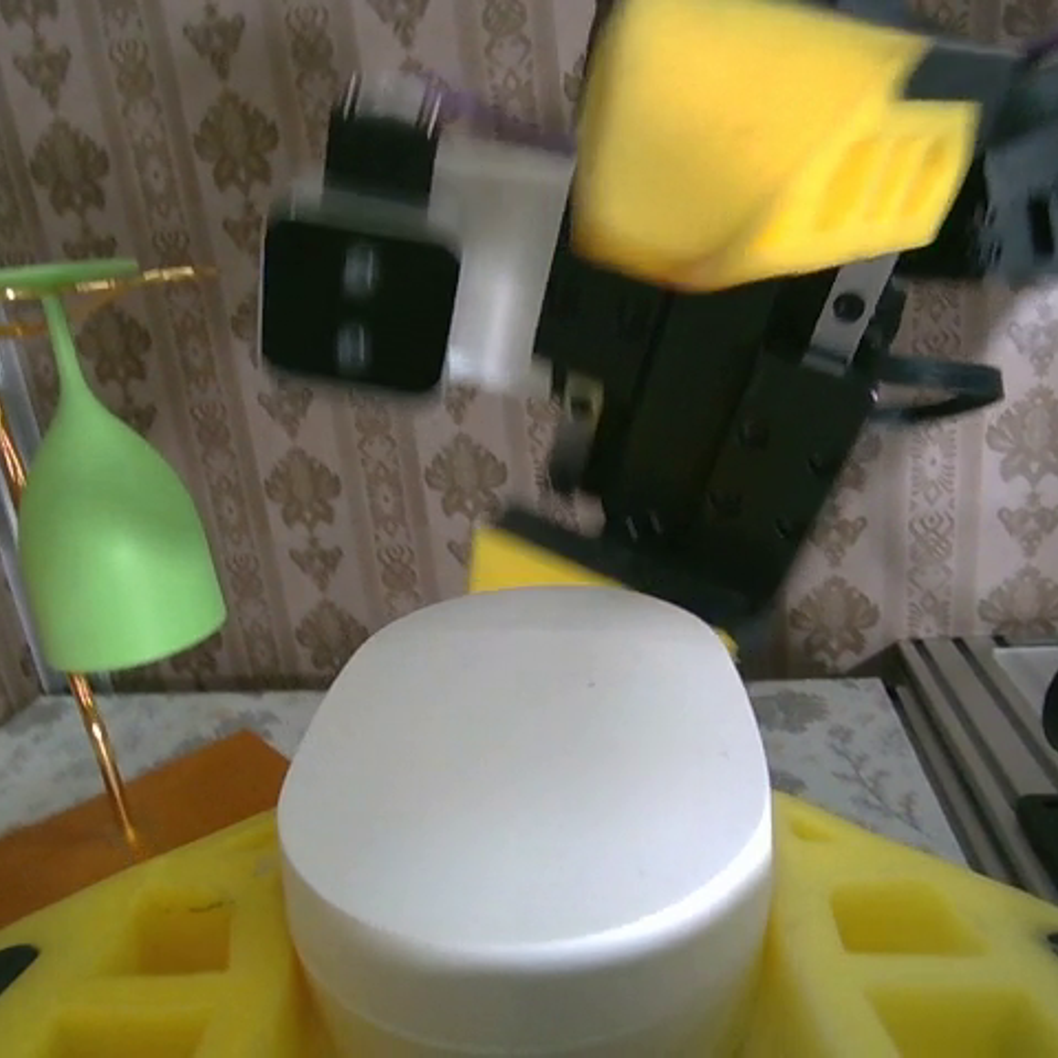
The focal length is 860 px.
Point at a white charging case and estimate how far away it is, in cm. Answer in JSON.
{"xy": [523, 810], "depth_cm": 6.0}
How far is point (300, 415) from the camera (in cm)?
69.7
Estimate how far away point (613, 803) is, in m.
0.061
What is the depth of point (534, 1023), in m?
0.052
